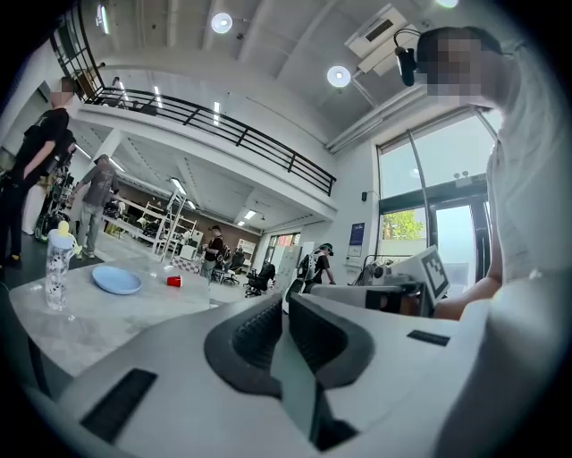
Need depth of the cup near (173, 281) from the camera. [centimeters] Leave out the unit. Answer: 66.1
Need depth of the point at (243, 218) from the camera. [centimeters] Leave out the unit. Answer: 527.5
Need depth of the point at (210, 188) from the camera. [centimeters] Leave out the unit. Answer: 385.0
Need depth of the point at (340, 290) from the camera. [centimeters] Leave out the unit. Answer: 12.8
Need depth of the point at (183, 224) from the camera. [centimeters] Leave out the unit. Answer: 491.1
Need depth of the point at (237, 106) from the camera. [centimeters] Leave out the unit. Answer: 272.0
